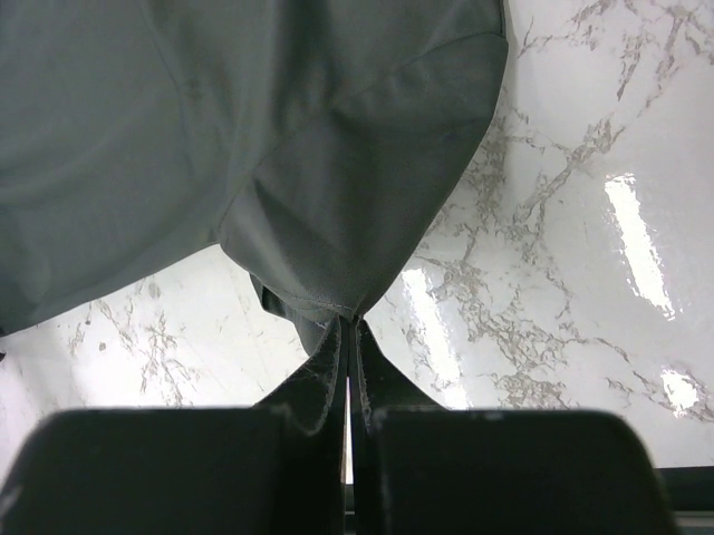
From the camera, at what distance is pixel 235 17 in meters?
0.245

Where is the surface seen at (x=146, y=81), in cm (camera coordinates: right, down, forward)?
(-13.6, -12.2, 28.2)

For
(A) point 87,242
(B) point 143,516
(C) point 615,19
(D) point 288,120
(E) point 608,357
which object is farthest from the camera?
(A) point 87,242

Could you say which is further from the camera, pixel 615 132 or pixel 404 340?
pixel 404 340

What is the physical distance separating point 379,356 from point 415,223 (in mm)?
107

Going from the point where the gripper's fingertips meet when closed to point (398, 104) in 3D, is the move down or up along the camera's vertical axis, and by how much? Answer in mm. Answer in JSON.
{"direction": "up", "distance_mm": 102}

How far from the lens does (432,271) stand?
238 millimetres

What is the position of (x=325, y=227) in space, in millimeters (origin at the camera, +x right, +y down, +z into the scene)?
(-13, -18, 191)

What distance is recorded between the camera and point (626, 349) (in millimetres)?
206

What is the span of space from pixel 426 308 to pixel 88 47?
0.287m

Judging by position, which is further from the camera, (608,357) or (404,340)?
(404,340)

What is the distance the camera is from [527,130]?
20.5cm

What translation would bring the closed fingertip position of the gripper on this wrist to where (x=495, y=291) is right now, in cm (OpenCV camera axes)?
(7.5, -0.9, 7.7)

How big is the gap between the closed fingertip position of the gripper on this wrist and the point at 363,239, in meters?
0.052

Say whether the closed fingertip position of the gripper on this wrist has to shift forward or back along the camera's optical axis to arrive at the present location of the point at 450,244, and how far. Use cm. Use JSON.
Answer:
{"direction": "forward", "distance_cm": 8.2}

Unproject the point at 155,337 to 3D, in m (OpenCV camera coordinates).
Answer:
(-0.159, 0.055, 0.345)

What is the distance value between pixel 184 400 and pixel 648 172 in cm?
34.1

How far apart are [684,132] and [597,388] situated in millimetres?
123

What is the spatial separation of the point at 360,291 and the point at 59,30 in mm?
302

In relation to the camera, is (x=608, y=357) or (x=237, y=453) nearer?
(x=237, y=453)

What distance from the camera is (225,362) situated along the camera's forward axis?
1.042 ft

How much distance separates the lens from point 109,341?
0.371 m

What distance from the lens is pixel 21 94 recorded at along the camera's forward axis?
332 millimetres

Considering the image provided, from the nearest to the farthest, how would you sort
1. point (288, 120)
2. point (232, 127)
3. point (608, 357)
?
point (608, 357), point (288, 120), point (232, 127)

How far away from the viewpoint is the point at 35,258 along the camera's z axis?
0.374m

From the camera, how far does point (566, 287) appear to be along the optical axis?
0.211 meters

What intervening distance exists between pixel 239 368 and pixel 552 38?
27.3 cm
